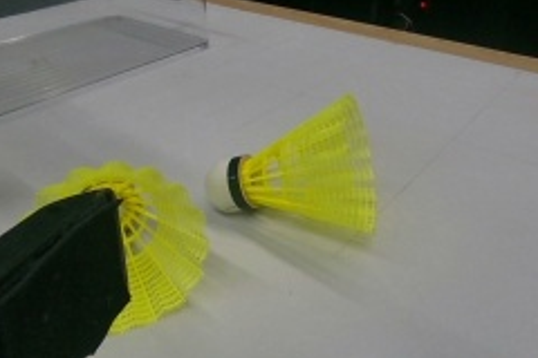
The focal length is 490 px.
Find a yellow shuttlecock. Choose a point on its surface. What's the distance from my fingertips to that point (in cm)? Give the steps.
Where the fingertips would meet: at (360, 229), depth ≈ 11.2 cm
Yellow shuttlecock: at (160, 213), depth ≈ 19.5 cm
Ahead = object depth - fingertip depth = 19.5 - 11.2 = 8.3 cm
Right of the fingertips ≈ -7.3 cm
Down from the fingertips ≈ 0.0 cm
Distance = √(ahead² + right² + down²) = √(8.3² + (-7.3)² + 0.0²) = 11.1 cm
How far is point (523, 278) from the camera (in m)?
0.21
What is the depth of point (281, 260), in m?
0.21
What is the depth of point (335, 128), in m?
0.21
